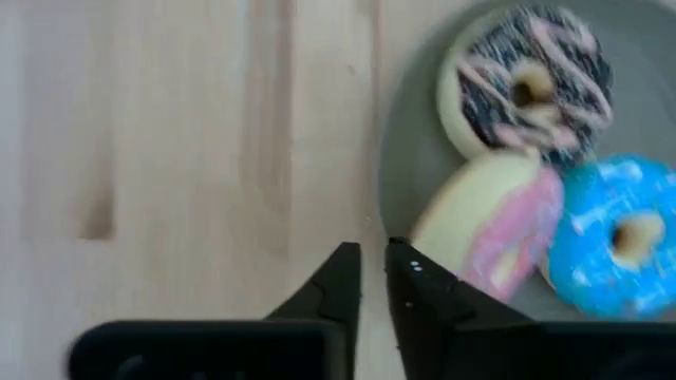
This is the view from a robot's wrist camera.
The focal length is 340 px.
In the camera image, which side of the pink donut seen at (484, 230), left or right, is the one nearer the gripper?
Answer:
left
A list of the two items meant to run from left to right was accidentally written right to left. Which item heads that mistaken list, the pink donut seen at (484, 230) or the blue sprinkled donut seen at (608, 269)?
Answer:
the blue sprinkled donut
